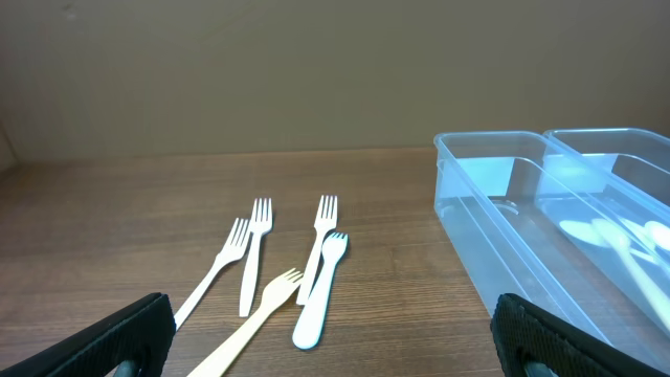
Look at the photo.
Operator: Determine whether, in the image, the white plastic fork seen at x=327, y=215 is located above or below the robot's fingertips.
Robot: above
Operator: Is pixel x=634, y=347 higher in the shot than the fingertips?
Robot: no
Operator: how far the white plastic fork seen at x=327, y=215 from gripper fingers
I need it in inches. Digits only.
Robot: 13.6
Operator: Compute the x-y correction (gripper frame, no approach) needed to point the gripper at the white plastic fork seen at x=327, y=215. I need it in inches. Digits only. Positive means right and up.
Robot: -0.5, -5.9
